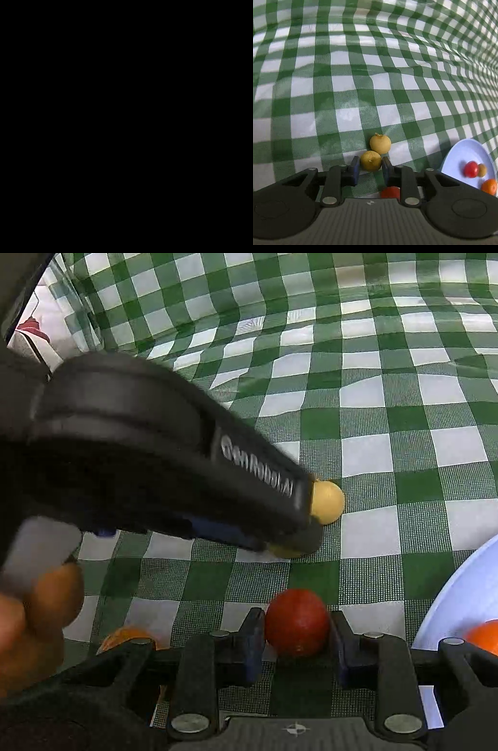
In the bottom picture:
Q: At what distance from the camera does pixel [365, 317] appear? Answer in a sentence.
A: It's 327 millimeters away.
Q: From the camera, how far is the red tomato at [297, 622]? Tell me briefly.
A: Close to 130 millimeters.
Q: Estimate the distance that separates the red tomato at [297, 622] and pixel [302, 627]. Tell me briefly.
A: Around 3 millimeters, point to point.
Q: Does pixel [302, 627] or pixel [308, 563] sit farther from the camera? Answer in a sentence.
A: It's pixel [308, 563].
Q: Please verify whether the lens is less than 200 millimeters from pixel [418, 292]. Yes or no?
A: no
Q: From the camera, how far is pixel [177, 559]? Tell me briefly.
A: Close to 221 millimeters.
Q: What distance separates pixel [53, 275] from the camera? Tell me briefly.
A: Roughly 361 millimeters.
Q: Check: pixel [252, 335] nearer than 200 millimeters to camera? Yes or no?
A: no
